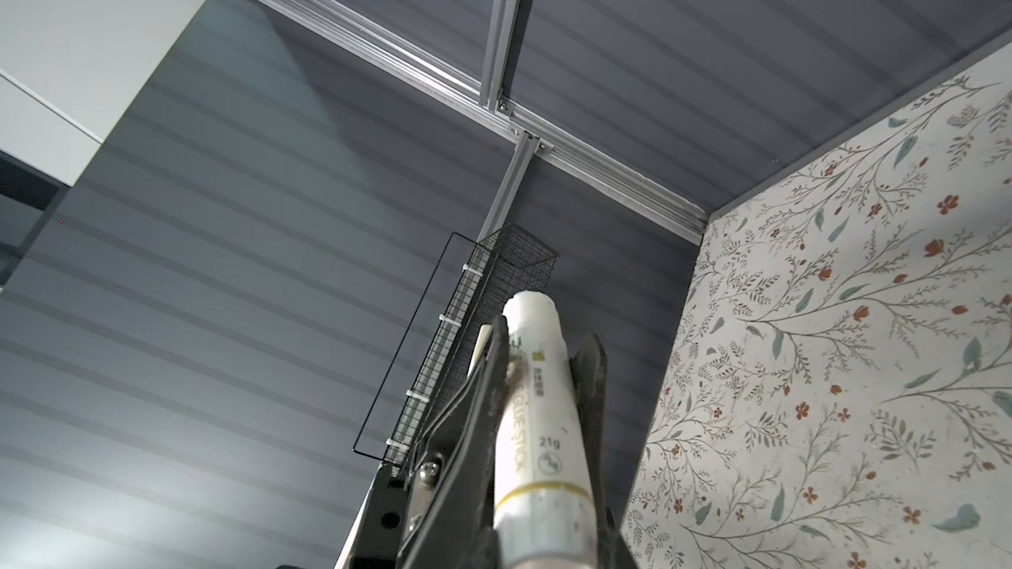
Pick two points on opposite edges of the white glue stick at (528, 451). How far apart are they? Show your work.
True size ≈ 2.3 cm
Edge pixels: (495, 453), (584, 449)
Size in the image = √((584 - 495)² + (453 - 449)²) = 89 px
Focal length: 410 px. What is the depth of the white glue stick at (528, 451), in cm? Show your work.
Depth = focal length · true size / size in the image = 410 · 2.3 / 89 = 10.6 cm
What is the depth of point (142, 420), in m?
0.561
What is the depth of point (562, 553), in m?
0.083
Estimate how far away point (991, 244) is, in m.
0.313
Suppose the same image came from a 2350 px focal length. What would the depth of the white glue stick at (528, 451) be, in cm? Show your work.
Depth = focal length · true size / size in the image = 2350 · 2.3 / 89 = 60.7 cm
